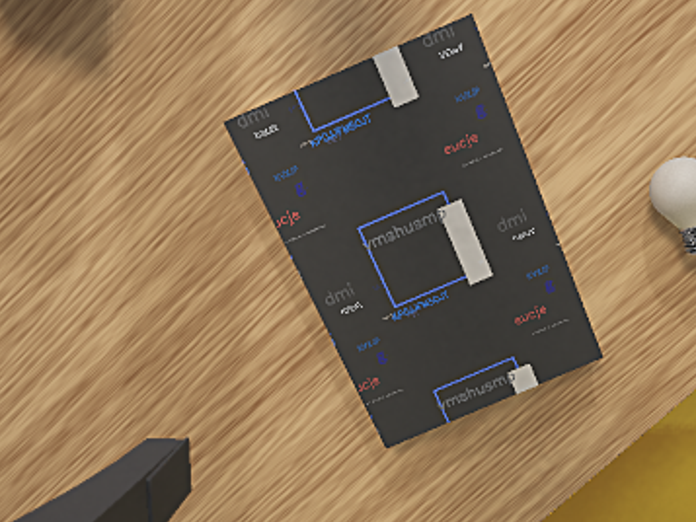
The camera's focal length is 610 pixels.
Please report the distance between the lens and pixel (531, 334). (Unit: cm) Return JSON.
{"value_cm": 35.0}
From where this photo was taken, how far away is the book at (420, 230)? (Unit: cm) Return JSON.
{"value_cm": 34.5}
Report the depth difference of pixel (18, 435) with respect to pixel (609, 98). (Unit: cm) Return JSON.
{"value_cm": 7.6}
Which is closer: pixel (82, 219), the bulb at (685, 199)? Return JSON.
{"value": "bulb at (685, 199)"}
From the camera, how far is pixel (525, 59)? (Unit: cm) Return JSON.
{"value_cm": 33.8}
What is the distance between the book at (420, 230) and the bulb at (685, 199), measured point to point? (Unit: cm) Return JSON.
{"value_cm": 14.8}
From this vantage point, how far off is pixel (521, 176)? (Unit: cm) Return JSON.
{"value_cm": 33.3}
